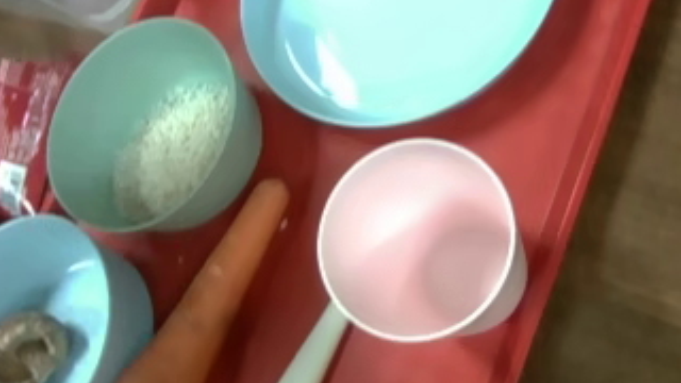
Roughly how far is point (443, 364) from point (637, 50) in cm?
17.9

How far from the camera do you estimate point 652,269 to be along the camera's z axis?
0.949ft

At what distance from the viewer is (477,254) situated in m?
0.314

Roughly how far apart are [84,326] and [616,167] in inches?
11.92

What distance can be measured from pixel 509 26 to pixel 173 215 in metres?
0.195

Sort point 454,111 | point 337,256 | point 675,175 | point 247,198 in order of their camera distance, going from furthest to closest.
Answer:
point 247,198, point 454,111, point 675,175, point 337,256

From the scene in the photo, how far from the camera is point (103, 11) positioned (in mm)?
471

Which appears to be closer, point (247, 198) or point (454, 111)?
point (454, 111)

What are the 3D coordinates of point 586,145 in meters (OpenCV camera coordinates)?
(0.114, -0.021, 0.306)

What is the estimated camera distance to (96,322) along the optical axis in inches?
16.18

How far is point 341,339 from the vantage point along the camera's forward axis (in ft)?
1.130

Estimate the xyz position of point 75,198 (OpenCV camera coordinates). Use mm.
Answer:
(-138, 4, 396)

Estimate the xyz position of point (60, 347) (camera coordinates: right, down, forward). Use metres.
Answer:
(-0.150, 0.086, 0.405)

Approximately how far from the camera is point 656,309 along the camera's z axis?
284 mm

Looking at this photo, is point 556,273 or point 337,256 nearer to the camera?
point 337,256

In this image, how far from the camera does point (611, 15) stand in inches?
12.94

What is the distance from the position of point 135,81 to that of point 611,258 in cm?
28.5

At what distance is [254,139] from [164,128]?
0.240ft

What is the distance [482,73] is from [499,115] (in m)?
0.023

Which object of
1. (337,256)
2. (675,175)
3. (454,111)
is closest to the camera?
(337,256)

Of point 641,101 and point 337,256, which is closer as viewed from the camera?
point 337,256

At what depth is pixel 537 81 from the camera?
1.106 ft

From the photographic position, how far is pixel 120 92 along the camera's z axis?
0.424m
